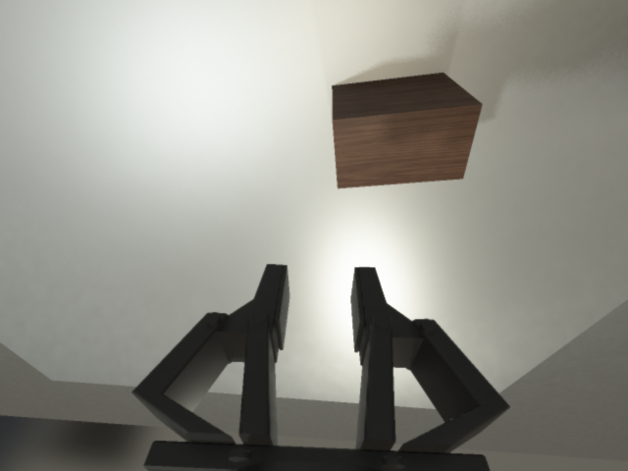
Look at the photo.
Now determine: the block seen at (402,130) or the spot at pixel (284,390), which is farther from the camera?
spot at pixel (284,390)

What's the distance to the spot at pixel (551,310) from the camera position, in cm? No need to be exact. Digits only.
46

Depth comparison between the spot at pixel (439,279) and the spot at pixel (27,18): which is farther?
spot at pixel (439,279)

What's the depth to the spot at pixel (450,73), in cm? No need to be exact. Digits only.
24

